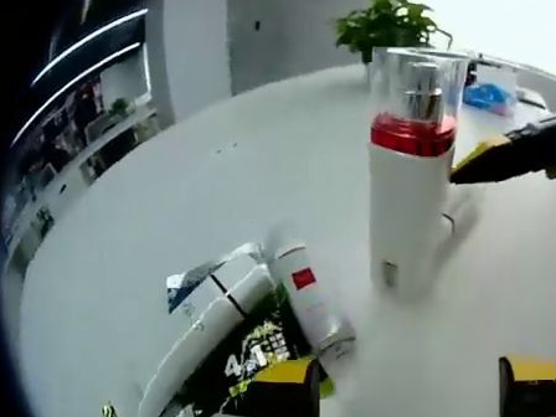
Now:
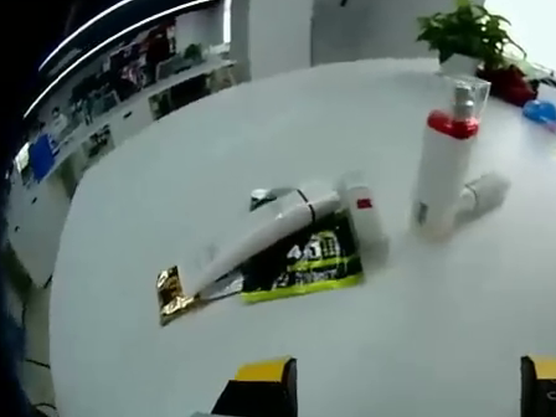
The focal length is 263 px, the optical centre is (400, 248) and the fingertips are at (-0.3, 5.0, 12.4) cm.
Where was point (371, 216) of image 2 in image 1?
[316, 296]
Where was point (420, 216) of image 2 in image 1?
[388, 280]
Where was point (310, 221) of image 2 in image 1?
[240, 316]
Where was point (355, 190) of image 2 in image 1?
[288, 256]
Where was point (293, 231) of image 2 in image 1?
[223, 336]
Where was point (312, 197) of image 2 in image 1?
[231, 283]
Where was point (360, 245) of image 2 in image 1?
[313, 342]
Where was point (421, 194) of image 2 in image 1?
[381, 248]
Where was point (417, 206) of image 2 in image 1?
[381, 267]
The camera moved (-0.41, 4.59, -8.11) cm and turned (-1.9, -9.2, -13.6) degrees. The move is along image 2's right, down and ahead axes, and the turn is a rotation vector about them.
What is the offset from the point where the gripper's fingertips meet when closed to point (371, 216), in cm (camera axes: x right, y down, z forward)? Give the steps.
Same point in image 1: (316, 296)
Lens distortion: small
Without the rotation = (316, 296) rotated by (1.9, 9.2, 13.6) degrees = (353, 270)
Parallax in y = 270 - 216 = 54 px
Pixels from centre = 270 - 248 = 22 px
Depth = (focal length * move down - pixels from centre * move ahead) / parallax = (263 * 4.59 - 22 * (-8.11)) / 54 = (1207.17 - (-178.42)) / 54 = 1385.59 / 54 = 25.7 cm
Right of the camera = (x - centre x) * depth / focal length = (371 - 400) * 25.7 / 263 = -2.8 cm
Down from the camera = (y - centre y) * depth / focal length = (216 - 248) * 25.7 / 263 = -3.1 cm
From the fingertips = (right, down, depth) - fingertips = (-2.8, -3.1, 25.7) - (-0.3, 5.0, 12.4) = (-2.5, -8.1, 13.3) cm
Is that point where the fingertips would close? no
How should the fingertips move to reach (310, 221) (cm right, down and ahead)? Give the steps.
Same point in image 1: (240, 316)
Lens distortion: too large to triangulate
Estimated depth: about 25.4 cm
Right of the camera: about -9.0 cm
Down from the camera: about -2.7 cm
From the fingertips = (right, down, depth) - fingertips = (-9.0, -2.7, 25.4) - (-0.3, 5.0, 12.4) = (-8.7, -7.7, 13.0) cm
Is that point where the fingertips would close? no
